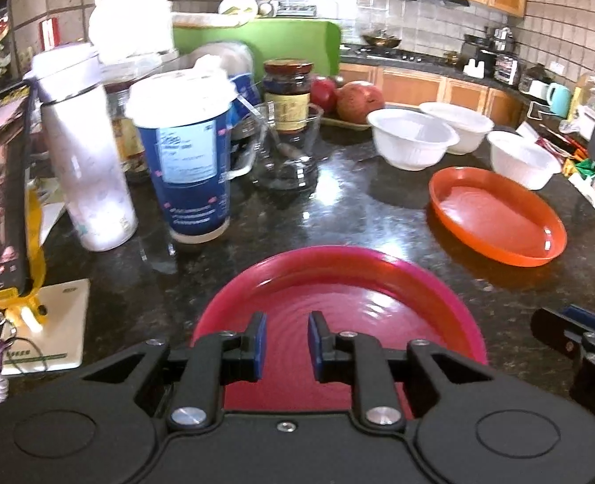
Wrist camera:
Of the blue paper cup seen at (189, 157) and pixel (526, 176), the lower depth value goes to the blue paper cup seen at (189, 157).
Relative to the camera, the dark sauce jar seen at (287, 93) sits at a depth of 40cm.
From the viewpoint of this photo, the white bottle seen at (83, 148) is 23cm away.
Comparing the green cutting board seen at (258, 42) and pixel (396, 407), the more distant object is the green cutting board seen at (258, 42).
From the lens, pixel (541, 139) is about 183cm away.
